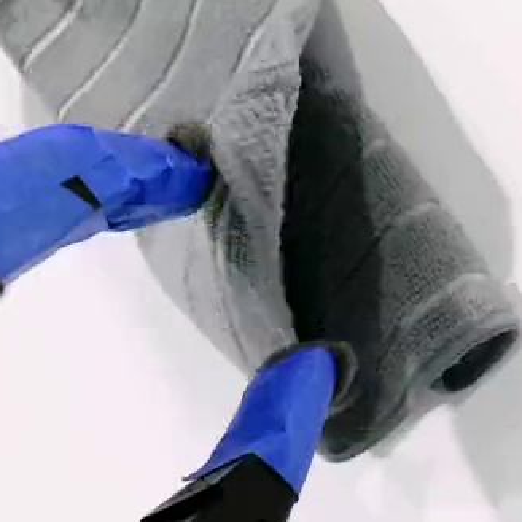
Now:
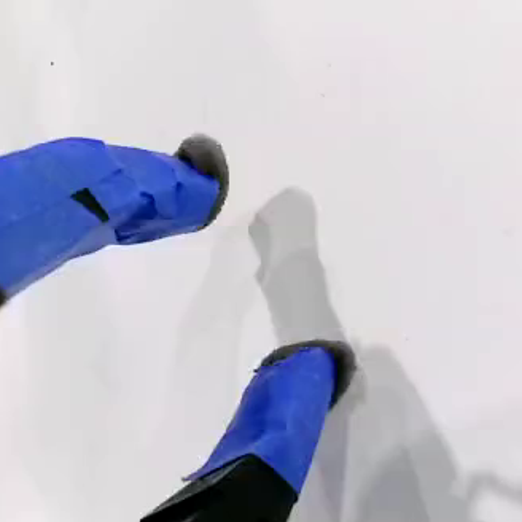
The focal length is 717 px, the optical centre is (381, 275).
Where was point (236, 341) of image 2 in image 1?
[443, 506]
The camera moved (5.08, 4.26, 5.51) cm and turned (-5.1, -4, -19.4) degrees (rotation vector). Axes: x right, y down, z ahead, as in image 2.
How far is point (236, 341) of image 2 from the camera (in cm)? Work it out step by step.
Same point in image 1: (443, 506)
Lens distortion: small
With the camera's turn undone = (443, 506) rotated by (5.1, 4, 19.4) degrees = (422, 455)
Parallax in x = 422 − 236 = 186 px
Pixels from centre = 422 − 381 = 41 px
Depth = (focal length × move right − pixels from centre × move ahead) / parallax = (717 × 5.08 − 41 × 5.51) / 186 = (3642.36 − 225.91) / 186 = 3416.45 / 186 = 18.4 cm
